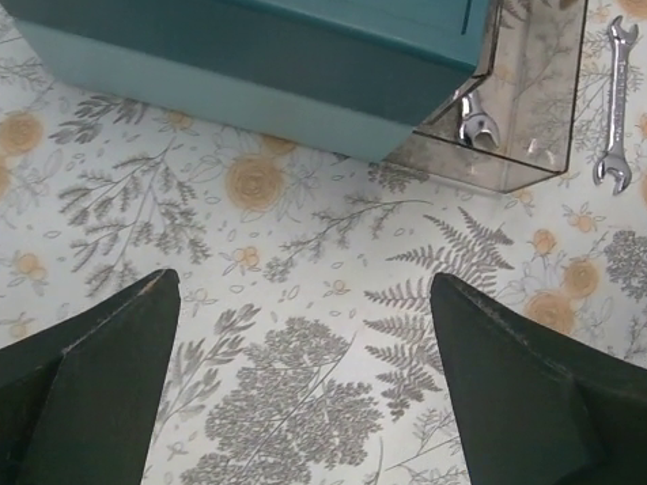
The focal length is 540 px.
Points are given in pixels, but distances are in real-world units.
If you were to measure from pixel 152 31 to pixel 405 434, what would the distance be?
0.30m

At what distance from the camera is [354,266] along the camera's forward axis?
1.235ft

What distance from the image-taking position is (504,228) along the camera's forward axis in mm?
400

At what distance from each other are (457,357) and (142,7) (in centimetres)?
20.5

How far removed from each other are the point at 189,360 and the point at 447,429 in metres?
0.18

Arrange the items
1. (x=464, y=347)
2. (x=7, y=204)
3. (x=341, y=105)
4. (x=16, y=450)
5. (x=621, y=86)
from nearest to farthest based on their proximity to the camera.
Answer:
(x=16, y=450) → (x=464, y=347) → (x=341, y=105) → (x=7, y=204) → (x=621, y=86)

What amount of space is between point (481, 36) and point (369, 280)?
7.51 inches

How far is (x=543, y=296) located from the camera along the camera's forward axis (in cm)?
39.9

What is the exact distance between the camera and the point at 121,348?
105 mm

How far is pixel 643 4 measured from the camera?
447 mm

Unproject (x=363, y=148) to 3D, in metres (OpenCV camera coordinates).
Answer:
(0.027, -0.063, 0.358)

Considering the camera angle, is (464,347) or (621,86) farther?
(621,86)

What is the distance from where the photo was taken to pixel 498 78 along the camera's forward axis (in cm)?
41.4

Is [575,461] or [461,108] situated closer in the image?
[575,461]

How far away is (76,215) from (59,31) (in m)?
0.12

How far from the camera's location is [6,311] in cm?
33.3

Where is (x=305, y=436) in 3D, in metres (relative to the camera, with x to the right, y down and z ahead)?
(-0.012, 0.128, 0.357)

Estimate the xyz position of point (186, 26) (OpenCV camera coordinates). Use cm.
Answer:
(-6.4, -10.1, 24.2)

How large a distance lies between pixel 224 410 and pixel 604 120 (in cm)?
36.4

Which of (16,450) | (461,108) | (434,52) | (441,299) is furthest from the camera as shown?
(461,108)

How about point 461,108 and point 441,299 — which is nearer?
point 441,299

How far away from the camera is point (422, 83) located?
250mm

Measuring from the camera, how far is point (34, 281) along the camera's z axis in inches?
13.31
